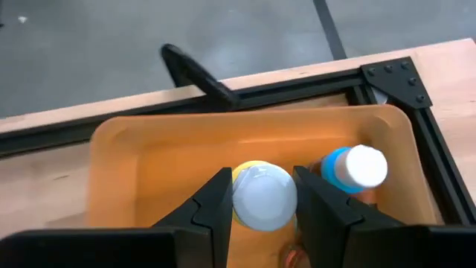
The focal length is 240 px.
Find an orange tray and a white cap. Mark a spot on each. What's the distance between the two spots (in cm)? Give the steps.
Orange tray: at (161, 153), depth ≈ 24.8 cm
White cap: at (361, 167), depth ≈ 15.2 cm
Difference in the image plane ≈ 15.9 cm
Depth difference = 24.8 - 15.2 = 9.6 cm
Total distance = √(difference in the image plane² + depth difference²) = √(15.9² + 9.6²) = 18.6 cm
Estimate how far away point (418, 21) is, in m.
1.397
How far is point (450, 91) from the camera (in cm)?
28.7
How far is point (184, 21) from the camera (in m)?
1.289
